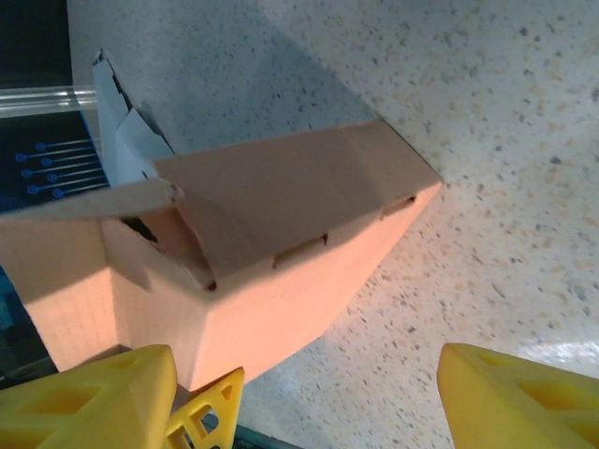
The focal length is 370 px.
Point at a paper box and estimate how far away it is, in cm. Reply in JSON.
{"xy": [227, 259], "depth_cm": 9.4}
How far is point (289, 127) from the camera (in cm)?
21.5
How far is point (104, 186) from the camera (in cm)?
79.9
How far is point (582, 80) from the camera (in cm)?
10.2
